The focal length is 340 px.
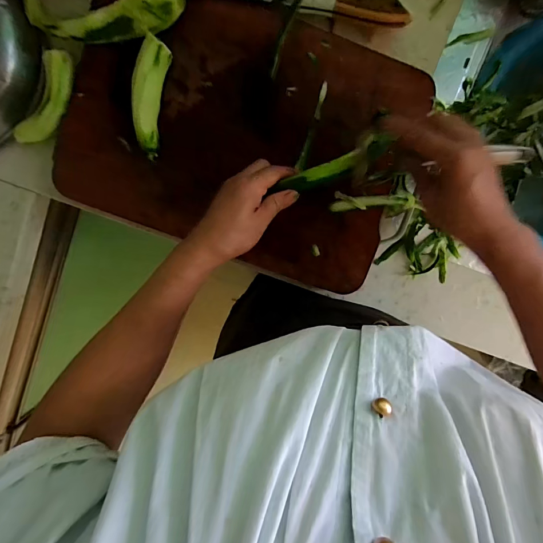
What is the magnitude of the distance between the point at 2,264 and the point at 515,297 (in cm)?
60.3

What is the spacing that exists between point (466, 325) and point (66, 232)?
0.599 meters

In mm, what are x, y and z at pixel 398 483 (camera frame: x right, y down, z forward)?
(65, 106, 166)

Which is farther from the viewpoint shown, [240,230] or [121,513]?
[240,230]

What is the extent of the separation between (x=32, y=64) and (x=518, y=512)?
602 mm

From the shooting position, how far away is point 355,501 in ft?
0.517

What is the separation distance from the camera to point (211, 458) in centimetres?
17.4

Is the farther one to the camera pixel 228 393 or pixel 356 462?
pixel 228 393

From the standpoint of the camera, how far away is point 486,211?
10.06 inches

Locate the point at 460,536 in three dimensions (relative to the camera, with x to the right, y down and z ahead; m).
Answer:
(0.082, 0.114, 0.141)

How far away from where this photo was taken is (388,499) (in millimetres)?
161

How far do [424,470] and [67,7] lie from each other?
1.892 feet

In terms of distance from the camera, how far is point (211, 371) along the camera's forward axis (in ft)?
0.745

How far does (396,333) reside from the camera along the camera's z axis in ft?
0.751

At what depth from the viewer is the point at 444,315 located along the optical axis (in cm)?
44.1

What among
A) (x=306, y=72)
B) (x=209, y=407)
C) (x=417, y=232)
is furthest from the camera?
(x=417, y=232)

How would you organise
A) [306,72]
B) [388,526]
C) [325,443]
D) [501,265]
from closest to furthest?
[388,526] → [325,443] → [501,265] → [306,72]

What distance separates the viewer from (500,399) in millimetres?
191

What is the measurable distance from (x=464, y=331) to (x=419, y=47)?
0.371 m

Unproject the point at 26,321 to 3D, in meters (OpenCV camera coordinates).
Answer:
(-0.364, 0.075, 0.544)

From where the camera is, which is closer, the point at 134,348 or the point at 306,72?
the point at 134,348

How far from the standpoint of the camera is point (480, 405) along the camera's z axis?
0.186 m

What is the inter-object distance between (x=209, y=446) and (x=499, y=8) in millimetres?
566
